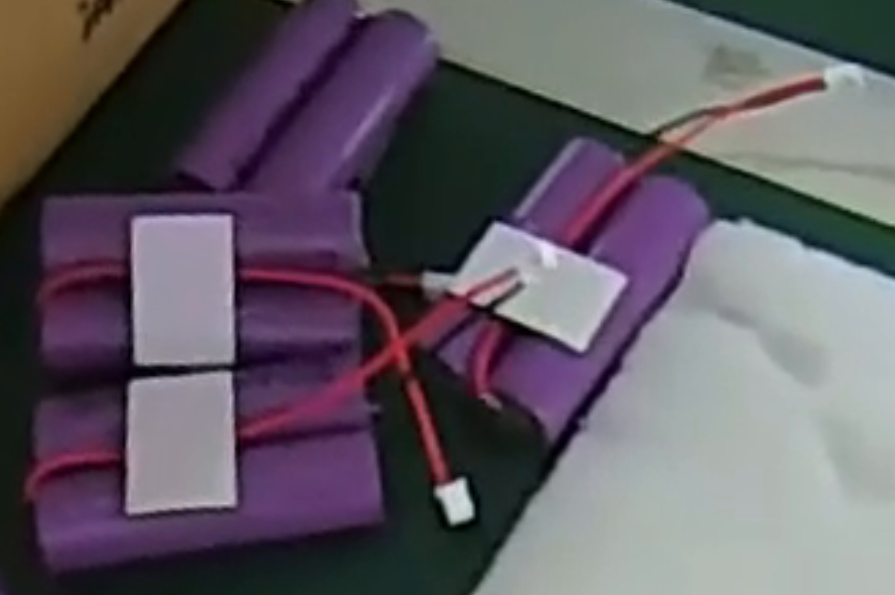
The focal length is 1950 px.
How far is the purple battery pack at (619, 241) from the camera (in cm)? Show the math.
Edges: (671, 175), (499, 408)
True size ≈ 5.9 cm
Size in the image = √((671 − 499)² + (408 − 175)²) = 290 px
Depth = focal length × true size ÷ size in the image = 1950 × 5.9 ÷ 290 = 39.7 cm
